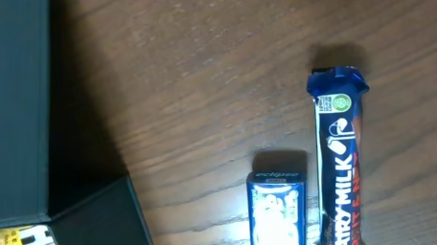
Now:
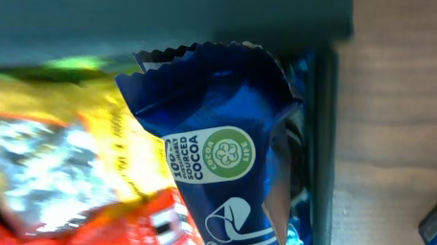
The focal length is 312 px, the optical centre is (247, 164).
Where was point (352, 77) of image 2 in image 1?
[147, 180]
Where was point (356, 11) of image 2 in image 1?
[128, 143]
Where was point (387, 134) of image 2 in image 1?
[189, 208]
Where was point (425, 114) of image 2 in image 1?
[203, 188]
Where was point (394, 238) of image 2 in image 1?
out of view
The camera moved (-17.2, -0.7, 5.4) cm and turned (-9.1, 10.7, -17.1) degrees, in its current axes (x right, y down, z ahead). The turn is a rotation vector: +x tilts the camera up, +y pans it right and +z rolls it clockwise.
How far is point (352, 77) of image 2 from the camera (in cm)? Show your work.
In image 1: (147, 180)
Lens distortion: small
With the camera's turn undone = (147, 180) rotated by (9.1, -10.7, 17.1) degrees = (84, 88)
Disparity in x = 84 - 352 = -268 px
Pixels from centre = 84 - 247 = -163 px
Depth = (focal length · move right - pixels from centre · move ahead) / disparity = (312 · (-17.2) - (-163) · 5.4) / (-268) = (-5366.4 - (-880.2)) / (-268) = -4486.2 / (-268) = 16.7 cm
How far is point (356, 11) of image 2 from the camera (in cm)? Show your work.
In image 1: (128, 143)
Lens distortion: small
With the camera's turn undone = (128, 143) rotated by (9.1, -10.7, 17.1) degrees = (72, 40)
Disparity in x = 72 - 356 = -284 px
Pixels from centre = 72 - 247 = -175 px
Depth = (focal length · move right - pixels from centre · move ahead) / disparity = (312 · (-17.2) - (-175) · 5.4) / (-284) = (-5366.4 - (-945)) / (-284) = -4421.4 / (-284) = 15.6 cm
